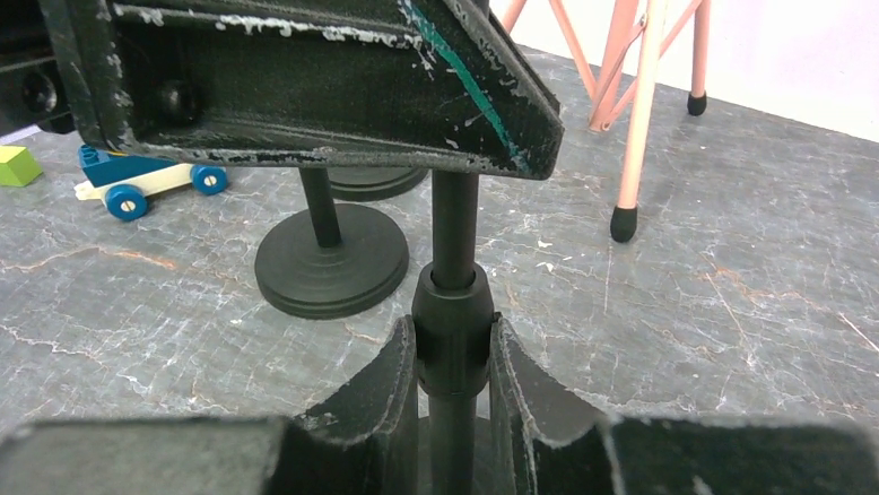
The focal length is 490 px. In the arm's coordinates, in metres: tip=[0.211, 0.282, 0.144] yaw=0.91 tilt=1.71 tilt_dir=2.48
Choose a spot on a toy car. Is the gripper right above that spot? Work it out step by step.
Toy car: at (128, 177)
Where the gripper would land: (457, 327)
Offset right in the image ≈ -0.263 m
Offset up in the image ≈ 0.234 m
Image right, in the arm's axes = (cos(yaw), sin(yaw)) = (cos(0.91), sin(0.91)) = (0.614, 0.790)
Image up, in the arm's axes = (-sin(yaw), cos(yaw)) = (-0.790, 0.614)
Move = offset right · image right + offset up · image up = -0.263 · (0.614, 0.790) + 0.234 · (-0.790, 0.614) = (-0.346, -0.064) m
New position = tip + move = (0.211, 0.282) + (-0.346, -0.064) = (-0.135, 0.218) m
Length of the move = √((-0.346)² + (-0.064)²) = 0.352 m
Lined up (within 0.02 m)? 0.352 ≥ 0.02, so no
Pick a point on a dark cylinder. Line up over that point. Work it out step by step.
Dark cylinder: at (327, 240)
Where the gripper would land: (457, 327)
Offset right in the image ≈ -0.092 m
Offset up in the image ≈ 0.167 m
Image right, in the arm's axes = (cos(yaw), sin(yaw)) = (cos(0.91), sin(0.91)) = (0.614, 0.790)
Image up, in the arm's axes = (-sin(yaw), cos(yaw)) = (-0.790, 0.614)
Move = offset right · image right + offset up · image up = -0.092 · (0.614, 0.790) + 0.167 · (-0.790, 0.614) = (-0.188, 0.030) m
New position = tip + move = (0.211, 0.282) + (-0.188, 0.030) = (0.023, 0.312) m
Length of the move = √((-0.188)² + 0.030²) = 0.190 m
Lined up before moving (within 0.02 m)? 0.190 ≥ 0.02, so no
